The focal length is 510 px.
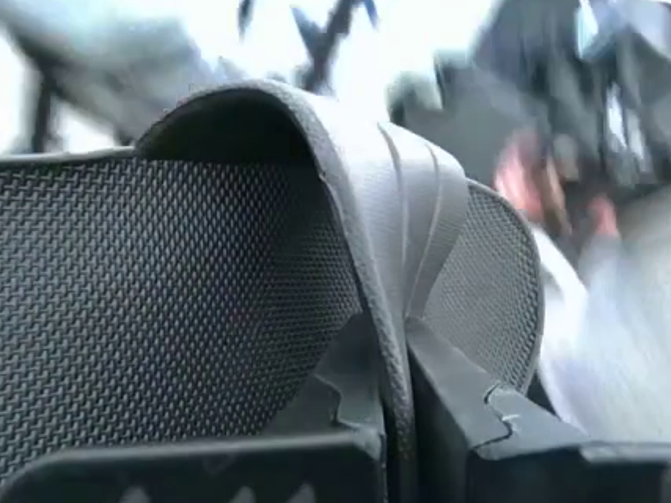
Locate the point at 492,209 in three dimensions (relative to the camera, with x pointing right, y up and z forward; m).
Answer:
(0.055, 0.014, 0.177)

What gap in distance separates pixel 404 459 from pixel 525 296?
111 mm

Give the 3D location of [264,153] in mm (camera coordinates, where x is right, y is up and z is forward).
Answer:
(-19, 27, 138)

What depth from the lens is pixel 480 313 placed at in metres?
0.17

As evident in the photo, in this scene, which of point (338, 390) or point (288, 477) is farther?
point (338, 390)

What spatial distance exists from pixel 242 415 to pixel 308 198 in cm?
6.2

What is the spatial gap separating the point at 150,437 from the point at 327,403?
0.07 m

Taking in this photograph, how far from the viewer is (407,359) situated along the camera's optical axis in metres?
0.09

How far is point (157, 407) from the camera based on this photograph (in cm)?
12.3

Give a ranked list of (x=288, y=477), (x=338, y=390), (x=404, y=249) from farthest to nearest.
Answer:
(x=404, y=249) → (x=338, y=390) → (x=288, y=477)

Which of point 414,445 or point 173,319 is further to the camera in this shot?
point 173,319

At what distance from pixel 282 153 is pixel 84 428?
0.08 m

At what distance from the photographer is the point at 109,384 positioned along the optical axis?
119 mm

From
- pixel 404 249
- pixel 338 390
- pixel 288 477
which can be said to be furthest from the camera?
pixel 404 249

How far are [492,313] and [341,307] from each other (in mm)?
54

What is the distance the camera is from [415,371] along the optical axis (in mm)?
82

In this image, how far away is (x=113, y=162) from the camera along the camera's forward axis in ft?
0.41

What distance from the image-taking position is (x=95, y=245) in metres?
0.12

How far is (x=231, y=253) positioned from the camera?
135mm

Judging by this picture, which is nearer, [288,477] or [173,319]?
[288,477]

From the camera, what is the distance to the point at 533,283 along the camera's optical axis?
17.5 centimetres

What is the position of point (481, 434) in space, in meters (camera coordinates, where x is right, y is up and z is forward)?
(0.018, -0.022, 0.061)

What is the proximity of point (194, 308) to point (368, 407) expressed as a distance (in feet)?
0.24
